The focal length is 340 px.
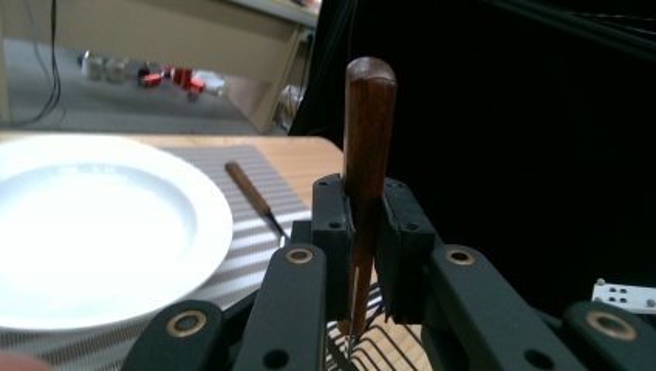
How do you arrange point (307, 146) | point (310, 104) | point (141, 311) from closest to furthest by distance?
point (141, 311) < point (307, 146) < point (310, 104)

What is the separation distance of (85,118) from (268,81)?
0.912 meters

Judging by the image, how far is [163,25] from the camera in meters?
1.409

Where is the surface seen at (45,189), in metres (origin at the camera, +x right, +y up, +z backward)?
(-0.243, -0.003, -0.286)

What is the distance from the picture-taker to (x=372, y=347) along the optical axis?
0.316 m

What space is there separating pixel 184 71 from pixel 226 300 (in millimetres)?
2296

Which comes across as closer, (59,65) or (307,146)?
(307,146)

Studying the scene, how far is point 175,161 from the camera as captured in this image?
0.354m

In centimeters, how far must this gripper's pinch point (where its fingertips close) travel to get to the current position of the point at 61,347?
22.4

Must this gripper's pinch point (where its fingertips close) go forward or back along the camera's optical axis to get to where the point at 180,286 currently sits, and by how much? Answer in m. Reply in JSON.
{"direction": "forward", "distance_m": 0.129}

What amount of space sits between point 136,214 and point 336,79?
1.322 metres

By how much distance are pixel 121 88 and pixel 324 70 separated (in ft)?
4.071

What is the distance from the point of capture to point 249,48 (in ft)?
5.605

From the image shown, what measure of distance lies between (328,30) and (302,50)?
47.5 centimetres

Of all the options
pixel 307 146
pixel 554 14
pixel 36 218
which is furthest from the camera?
pixel 554 14

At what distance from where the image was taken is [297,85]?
203.1 cm

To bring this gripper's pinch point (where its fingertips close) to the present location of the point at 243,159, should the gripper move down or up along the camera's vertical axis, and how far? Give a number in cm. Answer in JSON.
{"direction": "up", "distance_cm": 4.4}

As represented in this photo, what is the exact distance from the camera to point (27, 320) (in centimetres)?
18.5

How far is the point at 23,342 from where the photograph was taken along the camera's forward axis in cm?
20.6

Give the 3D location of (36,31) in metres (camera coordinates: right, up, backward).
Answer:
(-1.043, 0.552, -1.194)

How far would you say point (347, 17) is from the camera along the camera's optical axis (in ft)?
4.482

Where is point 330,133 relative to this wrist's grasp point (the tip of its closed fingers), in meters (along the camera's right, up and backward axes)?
(0.001, 0.270, -1.581)

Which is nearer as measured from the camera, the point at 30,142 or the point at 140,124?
the point at 30,142

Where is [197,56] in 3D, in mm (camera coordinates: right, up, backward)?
(-621, 614, -1585)

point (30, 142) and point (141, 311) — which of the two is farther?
point (30, 142)

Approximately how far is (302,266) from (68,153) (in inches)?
13.27

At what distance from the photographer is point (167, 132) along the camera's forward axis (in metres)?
1.729
